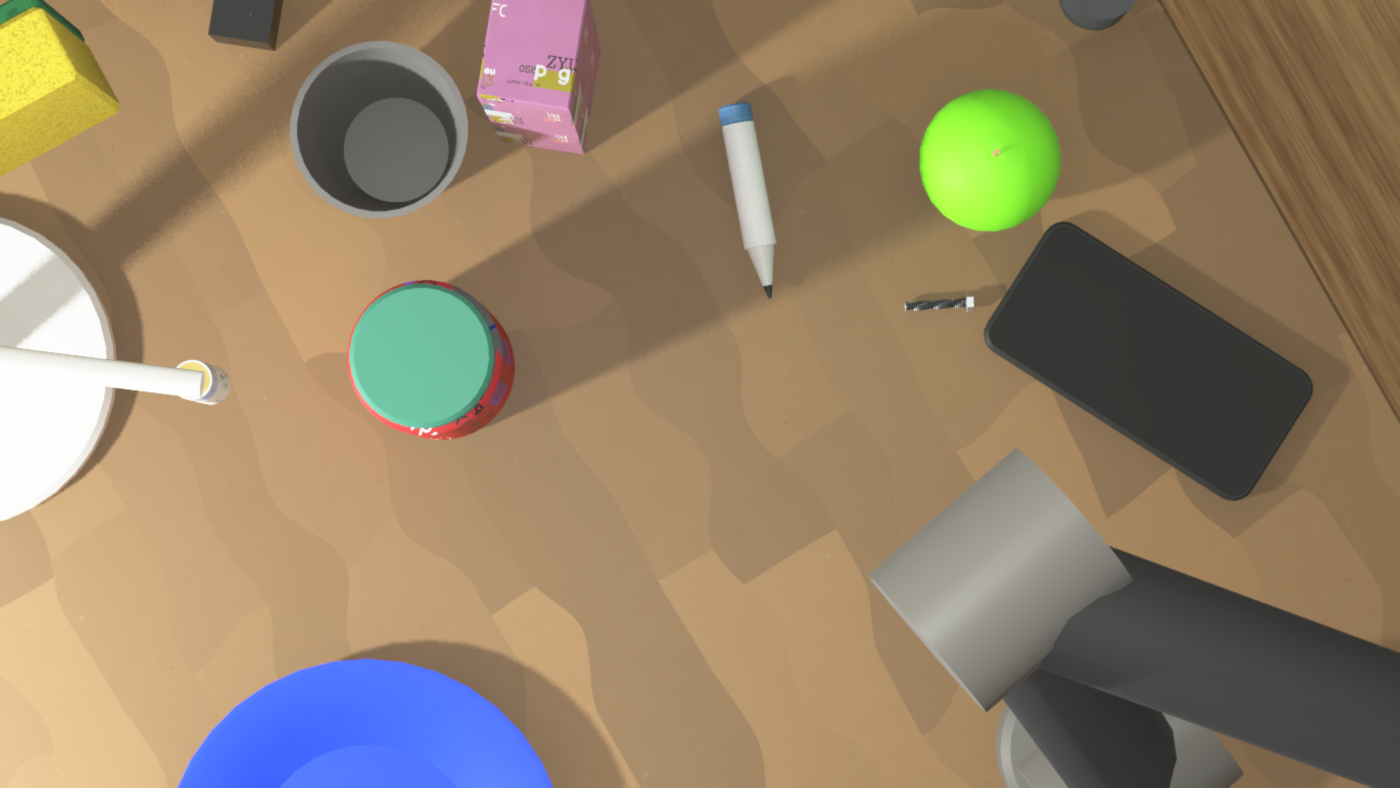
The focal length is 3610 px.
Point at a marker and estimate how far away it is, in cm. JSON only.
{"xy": [749, 189], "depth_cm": 163.1}
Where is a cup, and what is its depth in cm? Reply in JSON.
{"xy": [379, 129], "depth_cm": 164.2}
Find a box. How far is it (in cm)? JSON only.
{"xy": [540, 72], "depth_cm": 146.4}
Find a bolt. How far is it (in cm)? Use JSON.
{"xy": [943, 303], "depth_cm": 163.8}
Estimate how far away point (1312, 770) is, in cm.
163.6
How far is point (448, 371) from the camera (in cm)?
151.6
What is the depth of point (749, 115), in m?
1.635
